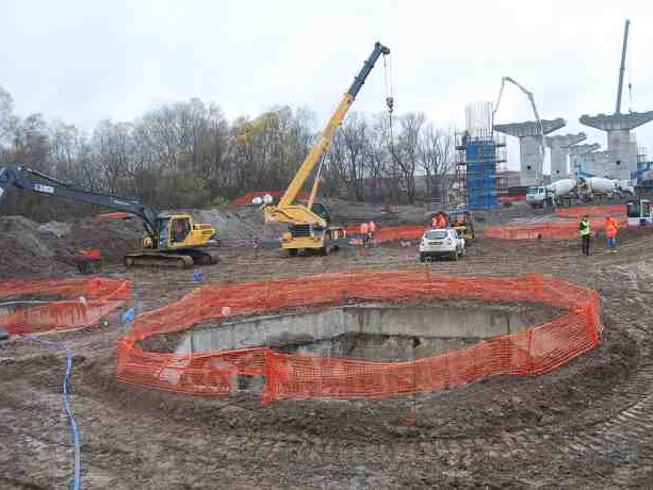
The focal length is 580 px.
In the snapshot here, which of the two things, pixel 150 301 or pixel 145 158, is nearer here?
pixel 150 301

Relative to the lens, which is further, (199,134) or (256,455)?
(199,134)

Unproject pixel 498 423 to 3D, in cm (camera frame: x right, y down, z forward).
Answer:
(215, 224, 716)

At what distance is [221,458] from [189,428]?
42.4 inches

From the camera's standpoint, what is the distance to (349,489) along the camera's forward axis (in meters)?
5.75

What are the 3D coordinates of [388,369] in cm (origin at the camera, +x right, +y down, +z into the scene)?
(87, 175, 808)

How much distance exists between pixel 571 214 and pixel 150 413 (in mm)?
38653

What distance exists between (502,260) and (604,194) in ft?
104

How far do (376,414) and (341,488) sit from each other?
68.1 inches

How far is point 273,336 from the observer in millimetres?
14354

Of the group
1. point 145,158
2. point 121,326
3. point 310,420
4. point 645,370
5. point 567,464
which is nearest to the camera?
point 567,464

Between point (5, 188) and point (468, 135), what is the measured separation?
1563 inches

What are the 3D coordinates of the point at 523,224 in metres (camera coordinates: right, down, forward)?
(13.38, -1.41, 38.67)

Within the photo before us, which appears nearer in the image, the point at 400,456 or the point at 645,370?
the point at 400,456

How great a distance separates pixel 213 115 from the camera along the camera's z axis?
6865 cm

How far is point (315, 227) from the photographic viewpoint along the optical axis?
27912mm

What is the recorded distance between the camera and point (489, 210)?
5029cm

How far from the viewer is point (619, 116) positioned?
5832 cm

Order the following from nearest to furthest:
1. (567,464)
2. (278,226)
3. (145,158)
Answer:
1. (567,464)
2. (278,226)
3. (145,158)

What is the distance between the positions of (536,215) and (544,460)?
40554 mm

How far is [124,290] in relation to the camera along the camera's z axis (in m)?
18.3

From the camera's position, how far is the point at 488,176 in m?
49.8

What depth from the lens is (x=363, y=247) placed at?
106ft
